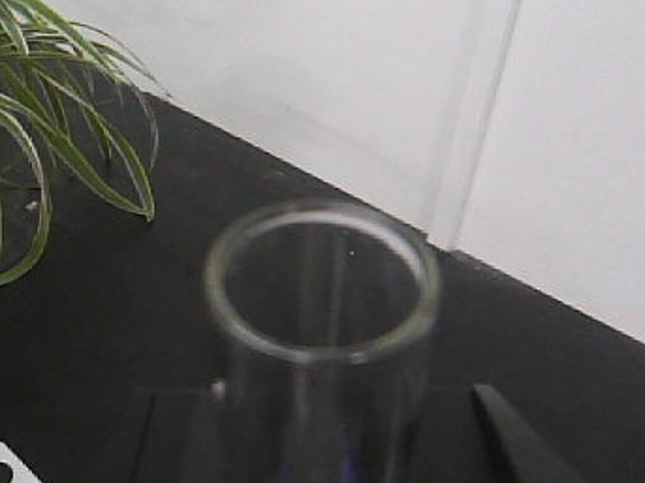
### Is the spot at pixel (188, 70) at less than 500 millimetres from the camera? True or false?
False.

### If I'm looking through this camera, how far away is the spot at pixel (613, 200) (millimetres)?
813 millimetres.

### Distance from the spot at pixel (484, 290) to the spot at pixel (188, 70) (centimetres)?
44.9 centimetres.

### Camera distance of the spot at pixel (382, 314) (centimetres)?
10.0 centimetres.

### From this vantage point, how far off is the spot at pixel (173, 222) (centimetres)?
88.0 centimetres.

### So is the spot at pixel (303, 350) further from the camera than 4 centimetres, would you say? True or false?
True.

